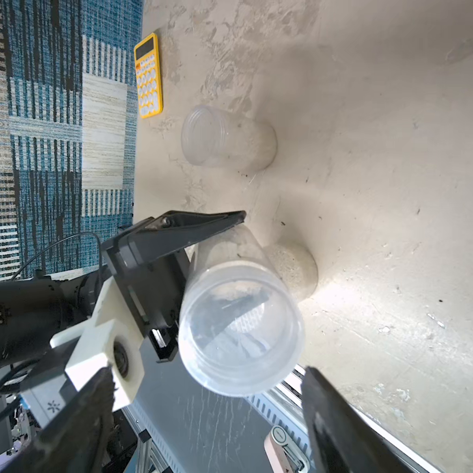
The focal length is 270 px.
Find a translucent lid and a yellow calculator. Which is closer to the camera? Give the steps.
Translucent lid: at (240, 327), depth ≈ 11.7 cm
Yellow calculator: at (146, 50), depth ≈ 55.8 cm
Comparison: 11.7 < 55.8
Answer: translucent lid
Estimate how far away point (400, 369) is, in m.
0.295
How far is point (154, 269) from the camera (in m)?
0.203
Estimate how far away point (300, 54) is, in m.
0.337
